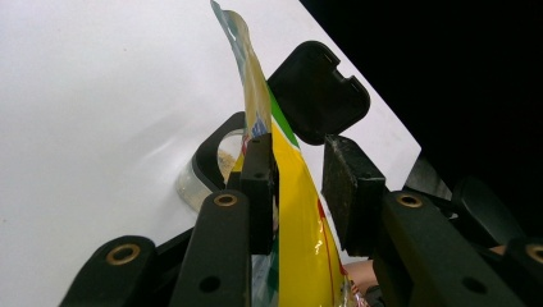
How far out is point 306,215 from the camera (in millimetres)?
88

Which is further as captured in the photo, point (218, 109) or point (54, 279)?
point (218, 109)

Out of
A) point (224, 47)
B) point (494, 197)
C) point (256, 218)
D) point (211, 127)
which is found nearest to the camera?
point (256, 218)

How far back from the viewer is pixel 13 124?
0.23 m

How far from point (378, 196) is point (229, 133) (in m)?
0.17

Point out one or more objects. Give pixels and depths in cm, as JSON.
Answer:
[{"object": "container", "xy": [205, 166], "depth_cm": 20.9}, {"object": "snack bag", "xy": [295, 211], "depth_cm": 8.7}]

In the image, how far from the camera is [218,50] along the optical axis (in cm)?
35.4

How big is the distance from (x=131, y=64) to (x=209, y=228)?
11.33 inches

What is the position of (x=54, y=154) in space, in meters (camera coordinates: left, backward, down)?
(0.183, -0.232, 0.000)

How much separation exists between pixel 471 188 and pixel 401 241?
0.43m

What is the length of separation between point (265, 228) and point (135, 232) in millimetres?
204

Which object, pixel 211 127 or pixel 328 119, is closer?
pixel 328 119

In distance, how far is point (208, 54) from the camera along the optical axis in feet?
1.13

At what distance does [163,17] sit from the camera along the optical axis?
0.33 m

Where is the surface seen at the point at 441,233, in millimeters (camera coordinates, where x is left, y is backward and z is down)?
(-38, -61, 18)

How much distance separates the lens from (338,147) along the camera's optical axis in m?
0.10

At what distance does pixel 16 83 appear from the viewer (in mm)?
235

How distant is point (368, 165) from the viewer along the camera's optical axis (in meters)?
0.08
